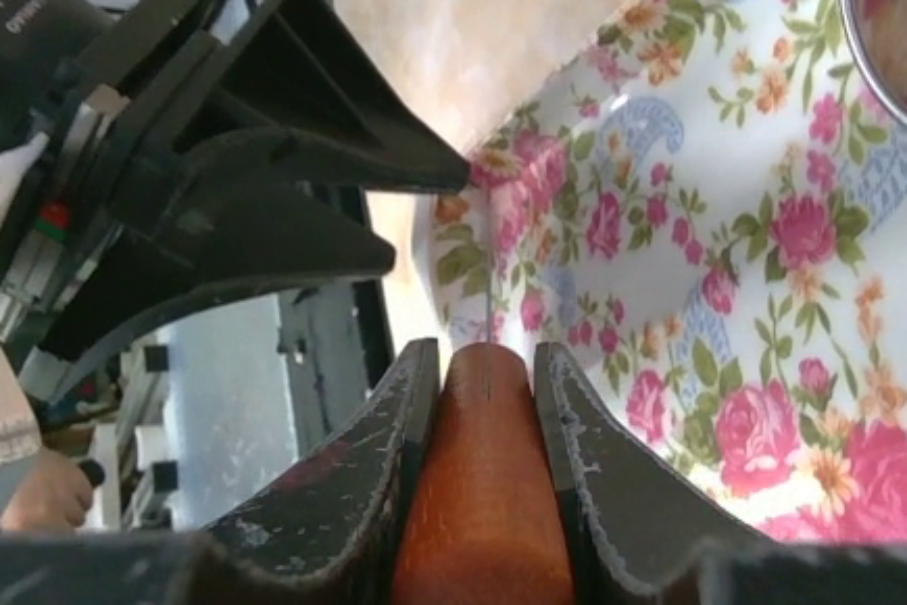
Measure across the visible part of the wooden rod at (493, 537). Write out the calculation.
Actual size ≈ 1.3 cm
Edges: (403, 537), (564, 537)
Size in pixels = 564 − 403 = 161 px
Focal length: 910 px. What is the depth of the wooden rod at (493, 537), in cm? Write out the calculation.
Distance from the camera = focal length × actual size / size in pixels = 910 × 1.3 / 161 = 7.3 cm
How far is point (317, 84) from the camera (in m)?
0.253
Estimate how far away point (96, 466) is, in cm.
113.7
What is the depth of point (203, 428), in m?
0.769
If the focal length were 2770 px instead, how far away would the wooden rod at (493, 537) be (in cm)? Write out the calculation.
Distance from the camera = focal length × actual size / size in pixels = 2770 × 1.3 / 161 = 22.4 cm
